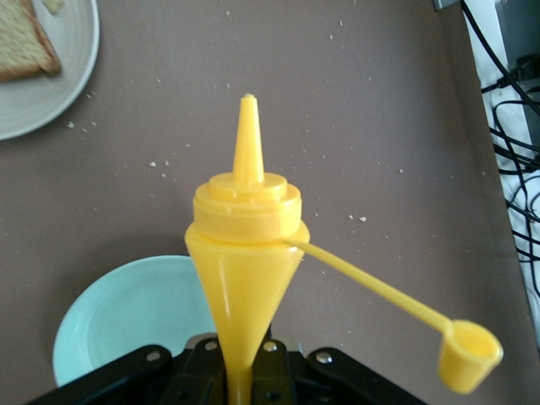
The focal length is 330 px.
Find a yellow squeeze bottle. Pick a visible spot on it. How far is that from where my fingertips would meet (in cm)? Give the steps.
Where the fingertips would meet: pixel (250, 322), depth: about 16.4 cm
Yellow squeeze bottle: pixel (246, 208), depth: about 10.3 cm
Ahead = object depth - fingertip depth = 10.3 - 16.4 = -6.1 cm
Right of the fingertips: about 0.3 cm
Down from the fingertips: about -5.8 cm
Straight-line distance = sqrt(ahead^2 + right^2 + down^2) = sqrt((-6.1)^2 + 0.3^2 + (-5.8)^2) = 8.4 cm
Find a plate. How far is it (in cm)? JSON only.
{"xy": [32, 101], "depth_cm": 27.5}
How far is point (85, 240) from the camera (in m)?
0.311
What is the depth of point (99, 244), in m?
0.315
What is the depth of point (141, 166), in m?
0.316
